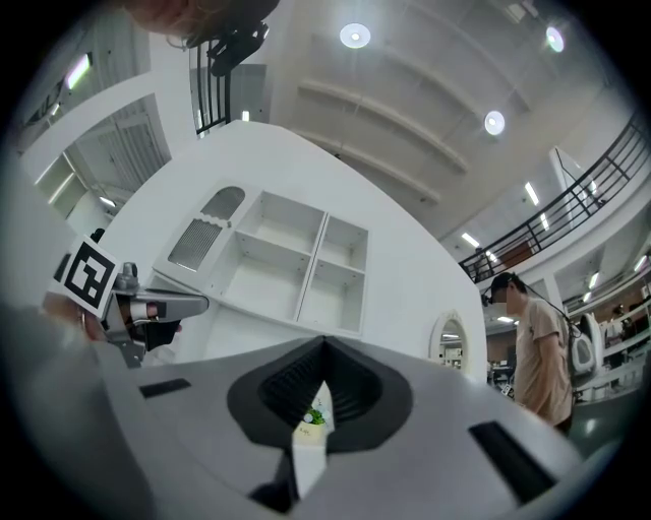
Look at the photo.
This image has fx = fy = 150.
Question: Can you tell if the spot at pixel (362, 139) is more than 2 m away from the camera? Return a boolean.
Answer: true

